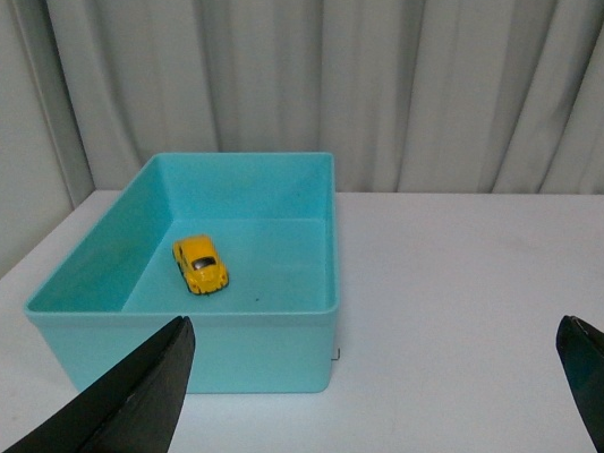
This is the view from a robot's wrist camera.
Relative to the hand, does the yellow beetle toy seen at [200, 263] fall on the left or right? left
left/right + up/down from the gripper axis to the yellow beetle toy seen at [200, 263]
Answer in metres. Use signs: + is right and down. (-0.146, 0.209)
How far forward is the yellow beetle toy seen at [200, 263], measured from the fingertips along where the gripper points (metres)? 0.323
